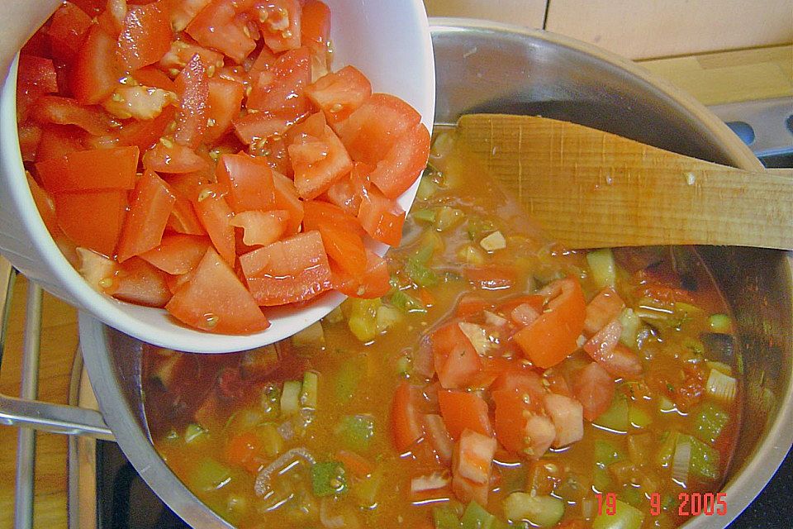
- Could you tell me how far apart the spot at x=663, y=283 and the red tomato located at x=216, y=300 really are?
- 211 millimeters
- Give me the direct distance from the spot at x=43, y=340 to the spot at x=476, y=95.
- 216 millimeters
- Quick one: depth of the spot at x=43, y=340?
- 440 millimeters
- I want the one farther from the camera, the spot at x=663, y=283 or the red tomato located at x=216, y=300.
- The spot at x=663, y=283
